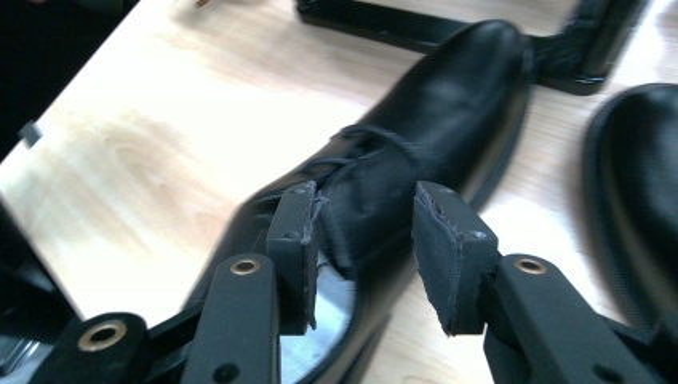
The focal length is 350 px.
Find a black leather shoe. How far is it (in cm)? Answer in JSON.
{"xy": [632, 140], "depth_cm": 16.6}
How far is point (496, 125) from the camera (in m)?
0.188
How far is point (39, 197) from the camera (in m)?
0.379
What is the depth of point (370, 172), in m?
0.141
